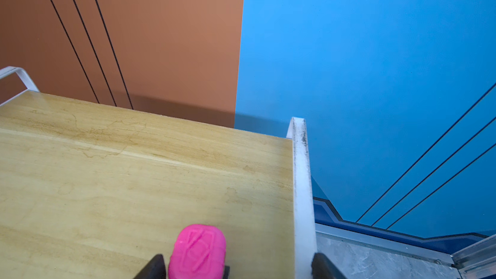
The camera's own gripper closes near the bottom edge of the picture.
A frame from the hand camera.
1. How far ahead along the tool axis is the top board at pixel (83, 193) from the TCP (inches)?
2.1
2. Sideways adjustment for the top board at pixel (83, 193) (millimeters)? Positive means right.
-108
